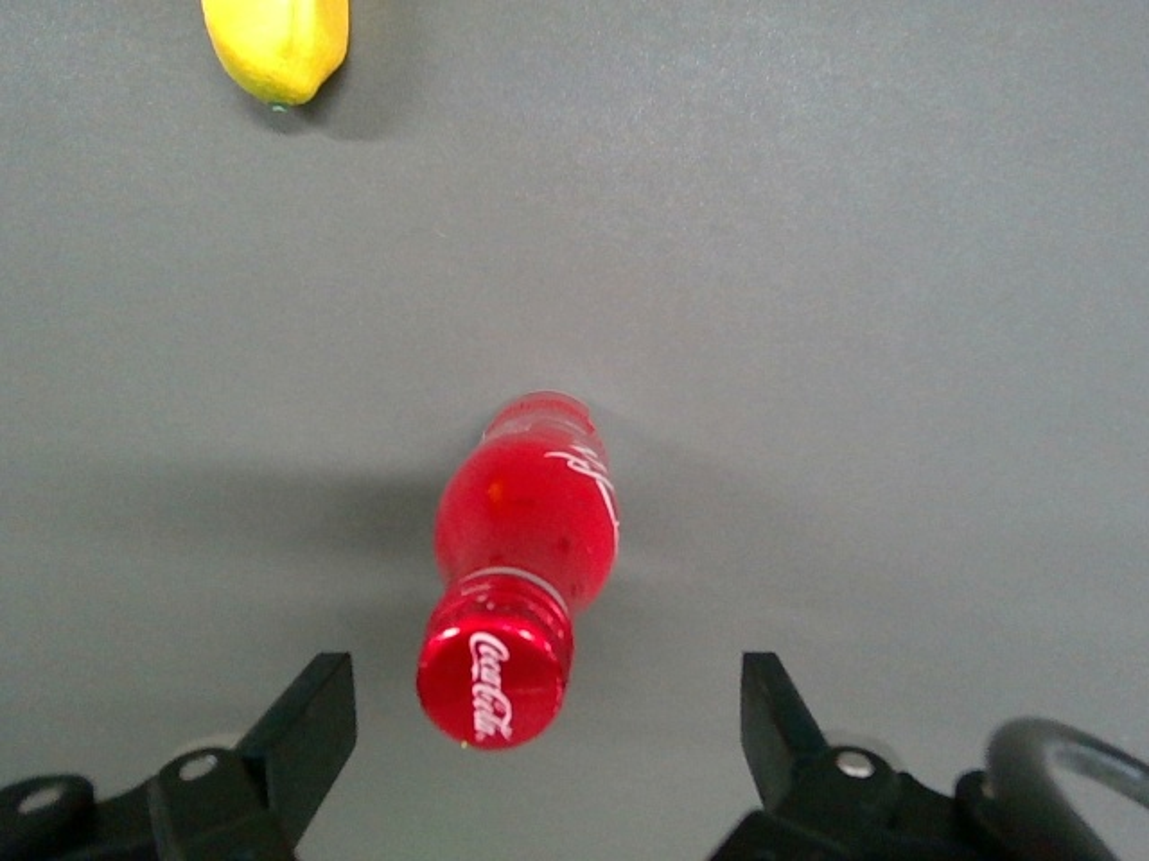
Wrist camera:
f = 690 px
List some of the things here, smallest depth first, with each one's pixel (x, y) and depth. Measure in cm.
red coca-cola bottle: [526, 533]; 15.3 cm
yellow lemon: [280, 52]; 23.3 cm

